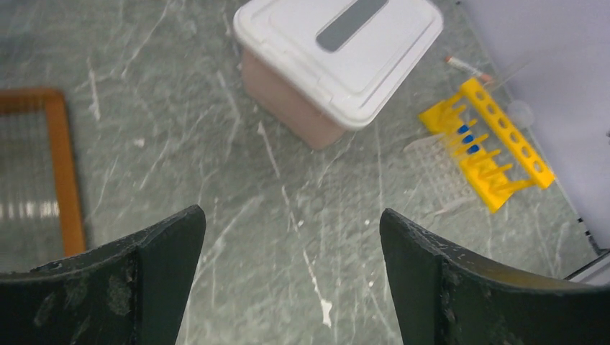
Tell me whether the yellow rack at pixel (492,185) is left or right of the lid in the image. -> right
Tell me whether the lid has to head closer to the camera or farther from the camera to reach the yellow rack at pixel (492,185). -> farther
